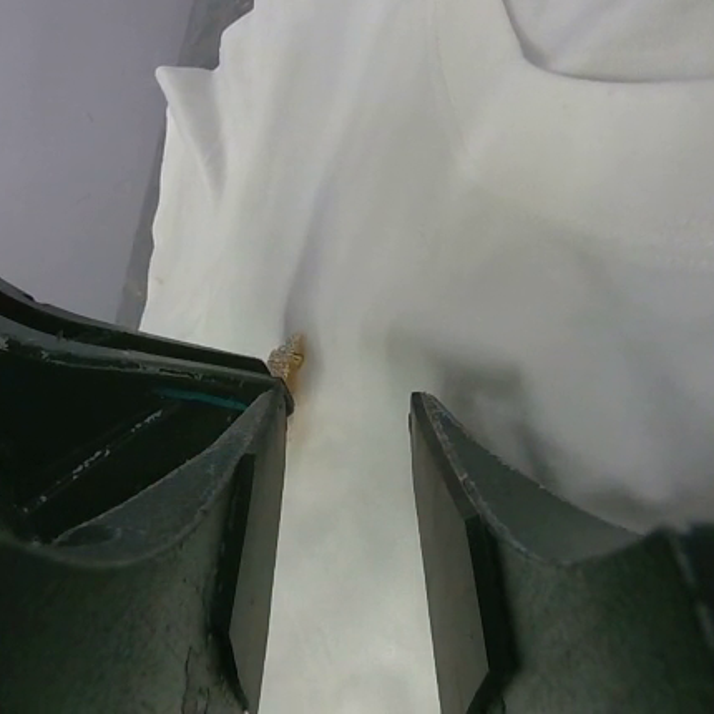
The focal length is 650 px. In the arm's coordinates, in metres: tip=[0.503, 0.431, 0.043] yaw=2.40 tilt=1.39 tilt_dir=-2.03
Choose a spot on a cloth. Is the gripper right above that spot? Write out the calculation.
Cloth: at (568, 195)
Spot straight below the gripper: (417, 417)
Offset right in the image ~ 0.055 m
Offset up in the image ~ 0.034 m
Image right, in the arm's axes = (cos(yaw), sin(yaw)) = (cos(2.40), sin(2.40)) = (-0.737, 0.675)
Image up, in the arm's axes = (-sin(yaw), cos(yaw)) = (-0.675, -0.737)
Move = offset right * image right + offset up * image up = 0.055 * (-0.737, 0.675) + 0.034 * (-0.675, -0.737) = (-0.063, 0.012) m
Goal = tip + move = (0.503, 0.431) + (-0.063, 0.012) = (0.440, 0.443) m
Distance to move = sqrt((-0.063)**2 + 0.012**2) = 0.064 m
Lined up (within 0.02 m)? 0.064 >= 0.02, so no
